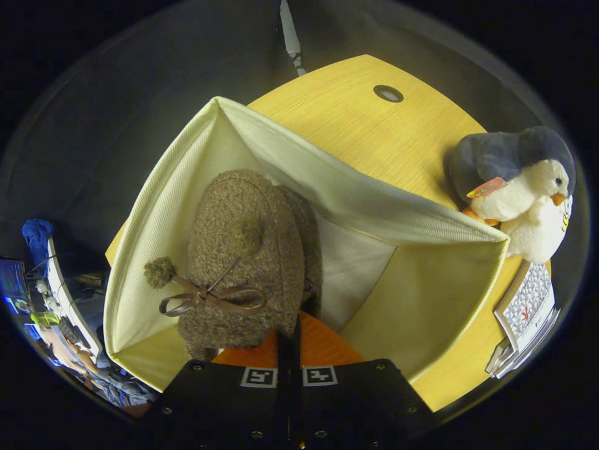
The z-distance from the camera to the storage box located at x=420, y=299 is 13.0 cm.
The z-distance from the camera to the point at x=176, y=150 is 9.2 cm.
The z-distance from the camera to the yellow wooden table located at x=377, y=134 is 27.8 cm.
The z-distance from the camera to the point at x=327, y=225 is 25.8 cm.
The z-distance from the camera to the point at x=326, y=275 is 25.1 cm.
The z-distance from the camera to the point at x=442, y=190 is 25.8 cm.
